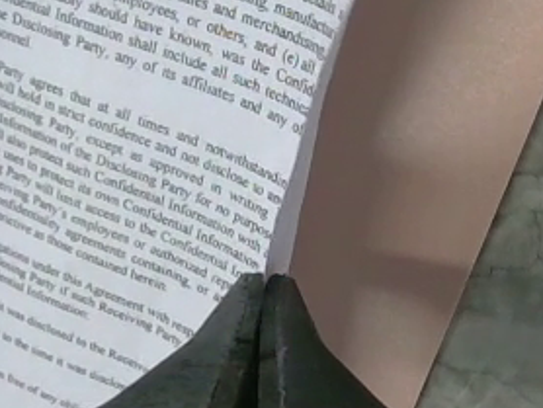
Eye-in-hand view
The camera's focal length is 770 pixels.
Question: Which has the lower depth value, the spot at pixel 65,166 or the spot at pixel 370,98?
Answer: the spot at pixel 370,98

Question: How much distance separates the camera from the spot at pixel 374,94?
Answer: around 153 mm

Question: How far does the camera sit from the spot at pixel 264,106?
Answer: around 164 mm

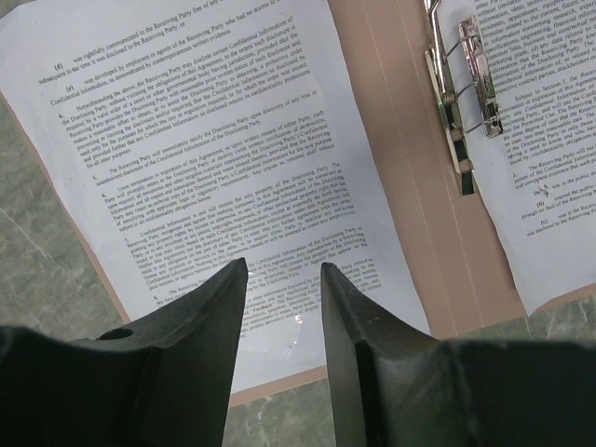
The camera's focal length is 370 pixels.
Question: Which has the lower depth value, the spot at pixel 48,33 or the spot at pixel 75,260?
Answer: the spot at pixel 48,33

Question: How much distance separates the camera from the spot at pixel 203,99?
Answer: around 232 mm

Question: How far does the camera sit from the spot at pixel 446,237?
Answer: around 257 mm

